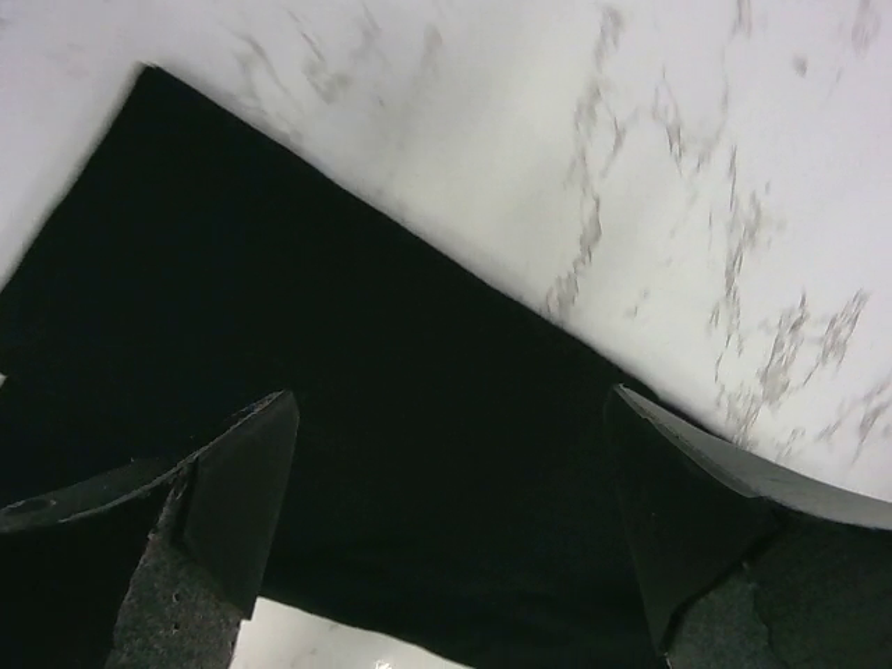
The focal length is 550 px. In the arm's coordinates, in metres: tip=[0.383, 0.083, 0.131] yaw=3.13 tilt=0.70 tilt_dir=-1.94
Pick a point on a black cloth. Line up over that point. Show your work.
Black cloth: at (205, 275)
Spot straight below the gripper: (382, 320)
Gap right in the image ≈ -0.075 m
Gap up in the image ≈ 0.025 m
Image right, in the arm's axes = (cos(yaw), sin(yaw)) = (cos(3.13), sin(3.13)) = (-1.000, 0.012)
Image up, in the arm's axes = (-sin(yaw), cos(yaw)) = (-0.012, -1.000)
Move = gap right * image right + gap up * image up = -0.075 * (-1.000, 0.012) + 0.025 * (-0.012, -1.000) = (0.075, -0.026) m
Target = tip + move = (0.383, 0.083) + (0.075, -0.026) = (0.458, 0.057) m
Distance to move = sqrt(0.075^2 + (-0.026)^2) = 0.079 m
Lined up before moving (within 0.02 m)? 0.079 >= 0.02, so no
